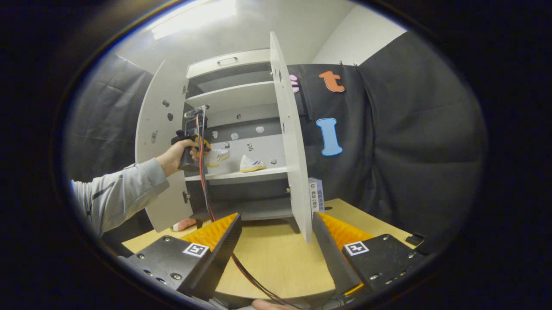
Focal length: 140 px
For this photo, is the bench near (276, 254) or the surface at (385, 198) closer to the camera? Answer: the bench near (276, 254)
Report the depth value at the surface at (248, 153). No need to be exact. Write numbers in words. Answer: thirty-three inches
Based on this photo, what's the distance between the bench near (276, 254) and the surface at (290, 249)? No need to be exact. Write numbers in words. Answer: two inches
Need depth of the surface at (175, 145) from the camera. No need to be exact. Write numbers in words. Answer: twelve inches
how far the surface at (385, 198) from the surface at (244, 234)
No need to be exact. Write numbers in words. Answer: forty-two inches
